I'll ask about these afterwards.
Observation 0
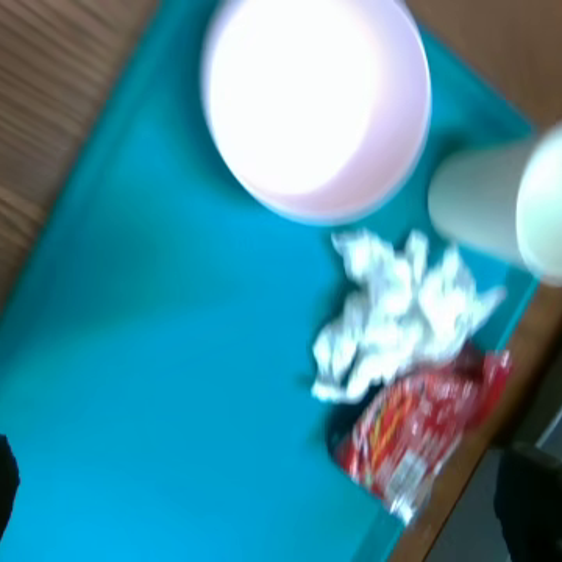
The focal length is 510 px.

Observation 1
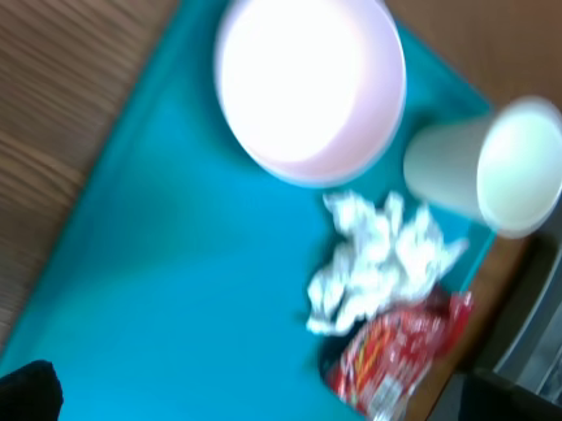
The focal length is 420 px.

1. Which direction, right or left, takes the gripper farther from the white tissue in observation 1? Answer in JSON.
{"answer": "left"}
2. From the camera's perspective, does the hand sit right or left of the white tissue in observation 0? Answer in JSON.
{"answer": "left"}
